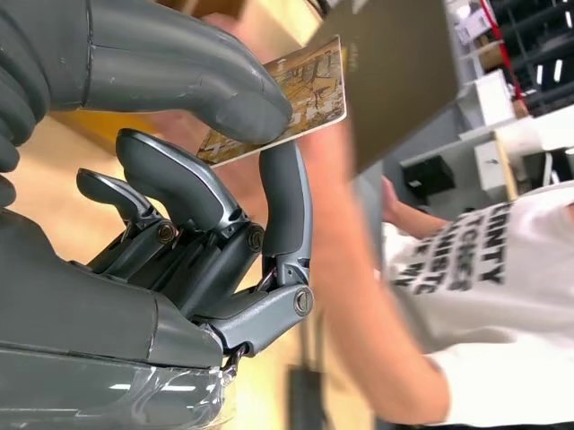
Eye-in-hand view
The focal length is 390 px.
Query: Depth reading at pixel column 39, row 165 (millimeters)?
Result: Roughly 265mm.
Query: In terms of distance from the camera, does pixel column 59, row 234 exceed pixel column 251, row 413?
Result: no
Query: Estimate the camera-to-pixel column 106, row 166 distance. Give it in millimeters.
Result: It's roughly 304mm from the lens.
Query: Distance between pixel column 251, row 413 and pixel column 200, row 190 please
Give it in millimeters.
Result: Just about 287mm.
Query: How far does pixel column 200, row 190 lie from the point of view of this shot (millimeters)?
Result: It's 133mm away.
